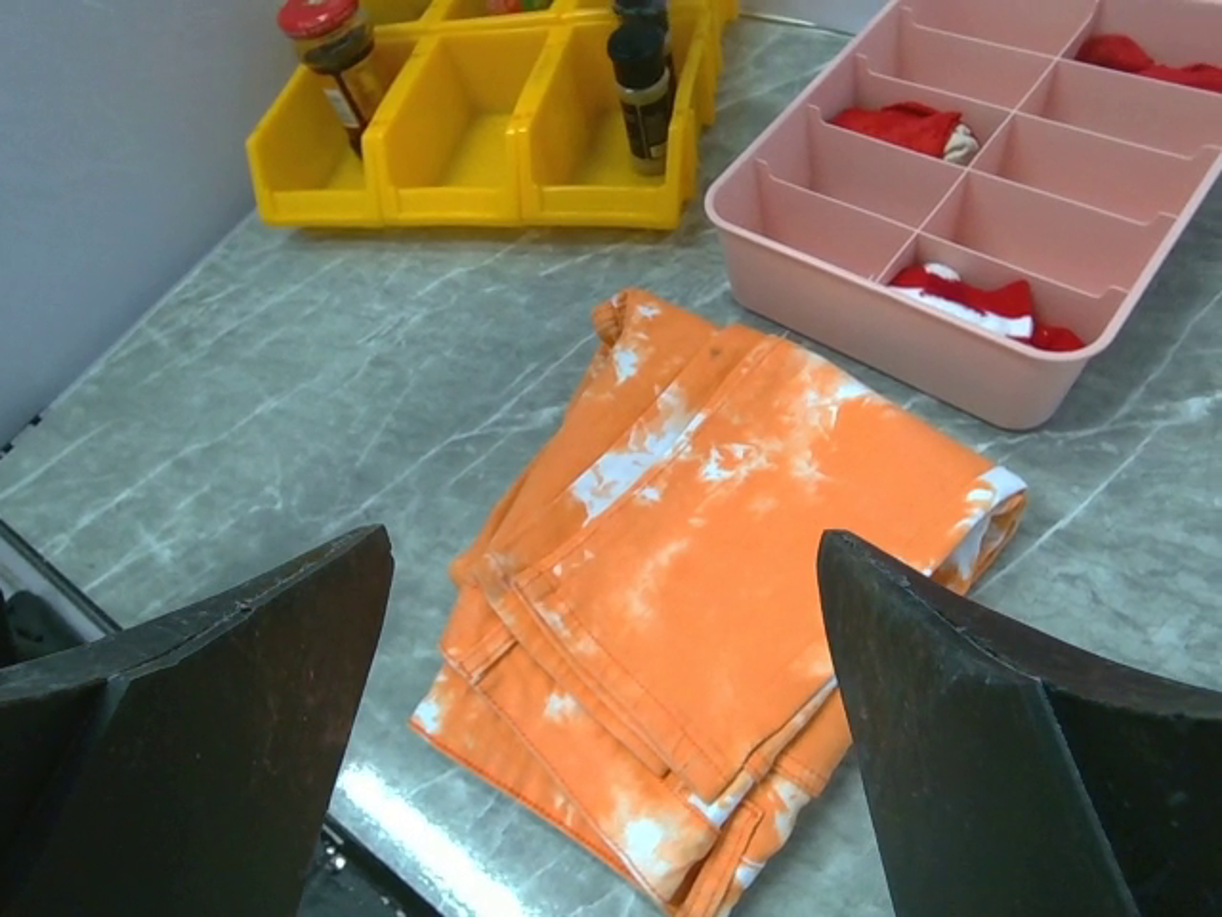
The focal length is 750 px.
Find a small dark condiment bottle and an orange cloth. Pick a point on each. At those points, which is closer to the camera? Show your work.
Small dark condiment bottle: pixel (634, 46), depth: about 52.2 cm
Orange cloth: pixel (634, 682), depth: about 36.9 cm
Comparison: 36.9 < 52.2
Closer to the camera: orange cloth
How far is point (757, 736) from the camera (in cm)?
33.6
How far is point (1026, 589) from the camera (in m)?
0.386
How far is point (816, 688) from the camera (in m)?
0.341
